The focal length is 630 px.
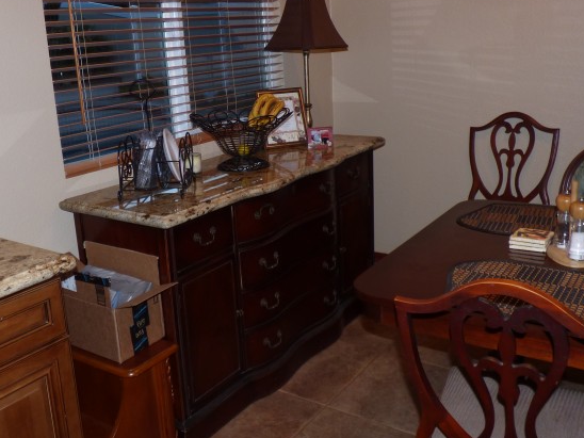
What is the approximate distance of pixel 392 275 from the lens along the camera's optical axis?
68.3 inches

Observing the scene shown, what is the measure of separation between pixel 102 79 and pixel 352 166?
1247 millimetres

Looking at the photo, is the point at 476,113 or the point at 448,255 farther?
the point at 476,113

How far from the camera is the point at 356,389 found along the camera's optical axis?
8.95 ft

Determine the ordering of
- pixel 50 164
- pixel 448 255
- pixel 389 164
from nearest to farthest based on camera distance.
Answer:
pixel 448 255
pixel 50 164
pixel 389 164

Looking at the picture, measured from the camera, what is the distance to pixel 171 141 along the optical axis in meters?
2.30

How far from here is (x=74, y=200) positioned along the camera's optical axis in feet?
7.43

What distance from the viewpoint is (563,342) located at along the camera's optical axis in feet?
4.08

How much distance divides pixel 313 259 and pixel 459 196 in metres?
1.16

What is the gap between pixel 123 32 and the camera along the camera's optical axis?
98.4 inches

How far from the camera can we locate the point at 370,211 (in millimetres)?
3338

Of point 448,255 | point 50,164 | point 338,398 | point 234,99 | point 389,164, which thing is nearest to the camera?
point 448,255

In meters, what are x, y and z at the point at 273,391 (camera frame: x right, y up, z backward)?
(-0.08, -0.73, -2.71)

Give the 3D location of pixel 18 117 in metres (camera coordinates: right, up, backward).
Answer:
(-0.95, 0.35, -2.13)

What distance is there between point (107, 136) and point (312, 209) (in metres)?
0.92

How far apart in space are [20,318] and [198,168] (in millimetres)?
1169

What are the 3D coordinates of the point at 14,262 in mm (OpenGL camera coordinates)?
(-698, -110, -1564)

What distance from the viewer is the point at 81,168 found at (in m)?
2.40

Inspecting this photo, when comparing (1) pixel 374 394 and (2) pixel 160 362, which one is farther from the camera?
(1) pixel 374 394

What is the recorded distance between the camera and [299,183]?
2.64 meters

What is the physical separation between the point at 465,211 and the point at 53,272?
4.65 ft

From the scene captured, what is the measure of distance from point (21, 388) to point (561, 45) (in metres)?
2.85

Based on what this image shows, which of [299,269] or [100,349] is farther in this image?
[299,269]
